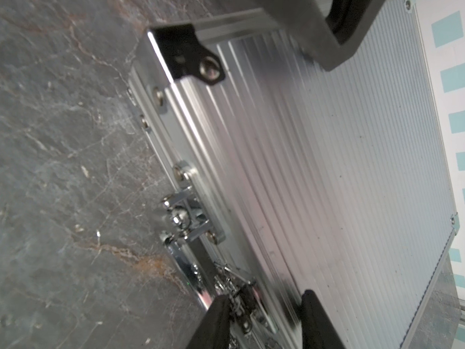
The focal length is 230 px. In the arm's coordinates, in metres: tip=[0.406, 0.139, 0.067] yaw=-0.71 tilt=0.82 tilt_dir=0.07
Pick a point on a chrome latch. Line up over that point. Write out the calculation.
Chrome latch: pixel (241, 297)
Spot straight below the gripper: (263, 313)
Gap right in the picture ≈ -0.007 m
Gap up in the picture ≈ 0.005 m
Picture right, in the arm's axes = (cos(yaw), sin(yaw)) = (cos(-0.71), sin(-0.71)) = (0.758, -0.652)
Picture up, in the arm's axes = (-sin(yaw), cos(yaw)) = (0.652, 0.758)
Move = gap right × picture right + gap up × picture up = -0.007 × (0.758, -0.652) + 0.005 × (0.652, 0.758) = (-0.002, 0.008) m
Target = tip + move = (0.406, 0.139) + (-0.002, 0.008) = (0.404, 0.147) m
Length of the move = √((-0.002)² + 0.008²) = 0.008 m
Lined up already (within 0.02 m)? 0.008 < 0.02, so yes
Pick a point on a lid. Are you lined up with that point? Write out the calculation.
Lid: pixel (347, 161)
Spot straight below the gripper: (263, 313)
Gap right in the picture ≈ 0.051 m
Gap up in the picture ≈ 0.064 m
Picture right, in the arm's axes = (cos(yaw), sin(yaw)) = (cos(-0.71), sin(-0.71)) = (0.758, -0.652)
Picture up, in the arm's axes = (-sin(yaw), cos(yaw)) = (0.652, 0.758)
Move = gap right × picture right + gap up × picture up = 0.051 × (0.758, -0.652) + 0.064 × (0.652, 0.758) = (0.080, 0.015) m
Target = tip + move = (0.406, 0.139) + (0.080, 0.015) = (0.486, 0.154) m
Length of the move = √(0.080² + 0.015²) = 0.081 m
Lined up (within 0.02 m)? 0.081 ≥ 0.02, so no
